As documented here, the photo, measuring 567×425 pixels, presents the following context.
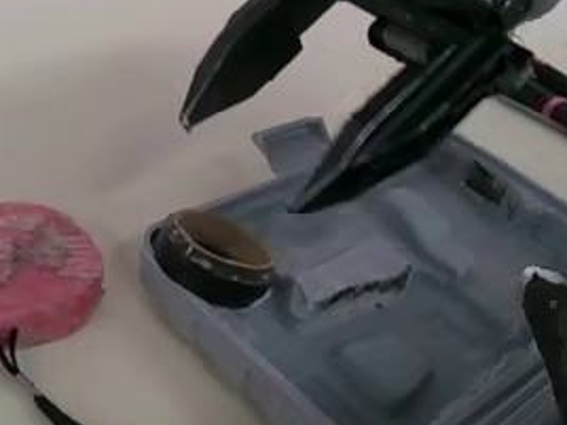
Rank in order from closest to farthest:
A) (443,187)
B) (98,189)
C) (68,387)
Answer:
(68,387) < (98,189) < (443,187)

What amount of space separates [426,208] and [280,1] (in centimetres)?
11.8

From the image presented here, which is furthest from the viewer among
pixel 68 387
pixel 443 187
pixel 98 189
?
pixel 443 187

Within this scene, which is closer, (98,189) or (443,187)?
(98,189)

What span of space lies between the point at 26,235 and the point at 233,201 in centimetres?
8.0

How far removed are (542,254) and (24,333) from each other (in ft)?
0.743

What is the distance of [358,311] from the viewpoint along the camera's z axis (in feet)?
0.983

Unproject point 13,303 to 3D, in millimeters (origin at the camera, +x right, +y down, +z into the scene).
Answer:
(-84, 29, 251)

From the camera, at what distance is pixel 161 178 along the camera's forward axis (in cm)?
34.5

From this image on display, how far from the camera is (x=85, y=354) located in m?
0.259

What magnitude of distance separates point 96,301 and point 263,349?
2.29 inches

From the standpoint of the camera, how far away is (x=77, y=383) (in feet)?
0.817

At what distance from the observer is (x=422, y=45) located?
26.8 cm

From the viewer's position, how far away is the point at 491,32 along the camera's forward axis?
0.818 feet

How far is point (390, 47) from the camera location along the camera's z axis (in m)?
0.284

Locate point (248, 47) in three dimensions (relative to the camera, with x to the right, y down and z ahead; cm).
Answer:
(-1.2, -5.6, 28.6)

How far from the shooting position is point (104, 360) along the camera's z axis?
10.23 inches

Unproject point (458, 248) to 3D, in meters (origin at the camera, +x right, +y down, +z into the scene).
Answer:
(0.069, 0.015, 0.347)

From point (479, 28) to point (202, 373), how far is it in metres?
0.135

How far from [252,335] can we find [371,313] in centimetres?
5.0

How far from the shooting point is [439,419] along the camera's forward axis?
25.6 cm

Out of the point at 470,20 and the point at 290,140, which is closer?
the point at 470,20
